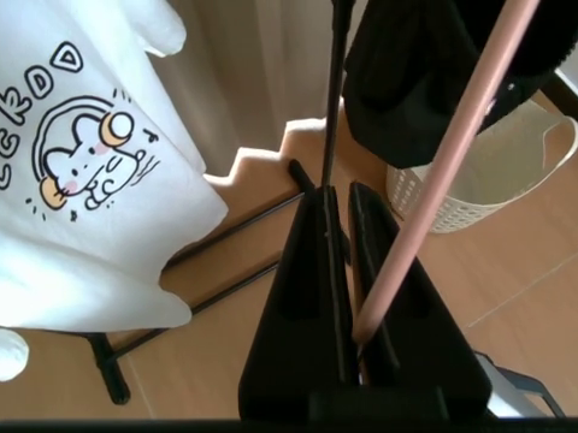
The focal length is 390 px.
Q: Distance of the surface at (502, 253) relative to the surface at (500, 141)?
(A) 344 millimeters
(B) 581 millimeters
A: A
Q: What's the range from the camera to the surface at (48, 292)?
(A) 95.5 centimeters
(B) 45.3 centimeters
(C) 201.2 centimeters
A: B
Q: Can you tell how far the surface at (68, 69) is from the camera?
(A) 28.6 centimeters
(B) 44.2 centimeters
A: B
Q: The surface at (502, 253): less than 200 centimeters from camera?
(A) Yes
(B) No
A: A
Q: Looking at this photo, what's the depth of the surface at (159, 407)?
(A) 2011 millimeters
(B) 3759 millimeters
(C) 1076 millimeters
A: C
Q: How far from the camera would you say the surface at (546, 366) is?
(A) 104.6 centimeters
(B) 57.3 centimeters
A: A
